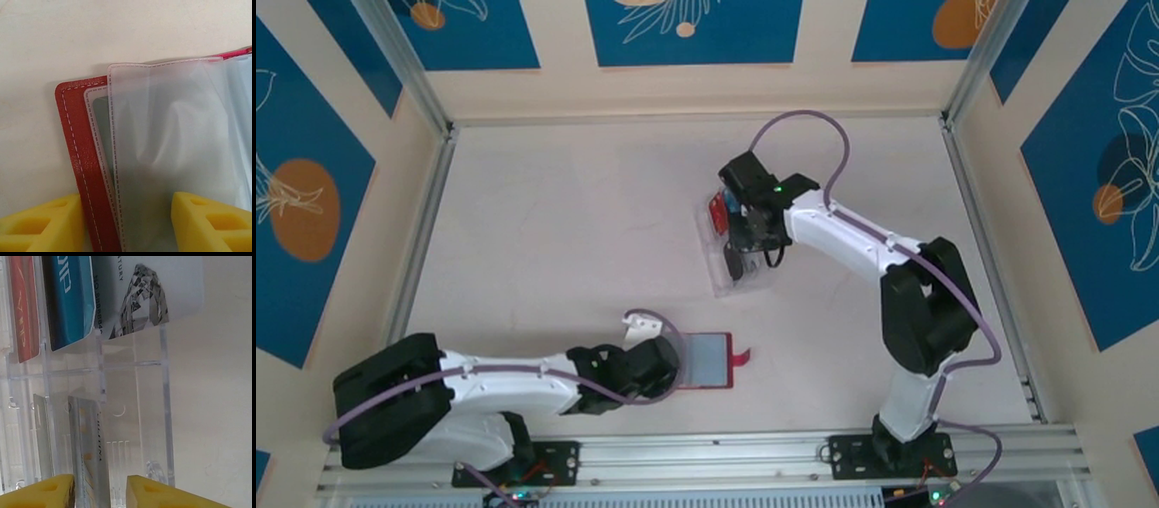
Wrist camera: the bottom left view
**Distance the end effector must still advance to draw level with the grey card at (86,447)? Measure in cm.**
Along where the gripper points, the separation between its tips and the grey card at (86,447) is 1.8cm.

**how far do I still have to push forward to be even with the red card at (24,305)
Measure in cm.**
Moving straight along its axis, the tool tip reaches the level of the red card at (24,305) after 7.1cm.

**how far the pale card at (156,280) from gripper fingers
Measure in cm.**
The pale card at (156,280) lies roughly 7.3cm from the fingertips.

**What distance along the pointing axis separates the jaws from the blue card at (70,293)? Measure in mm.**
For the fingertips to be even with the blue card at (70,293), the arm must advance 41mm.

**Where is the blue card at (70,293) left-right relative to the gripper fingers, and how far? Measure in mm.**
The left-right offset of the blue card at (70,293) with respect to the end effector is 13mm to the left.

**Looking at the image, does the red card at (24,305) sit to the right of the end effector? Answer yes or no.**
No.

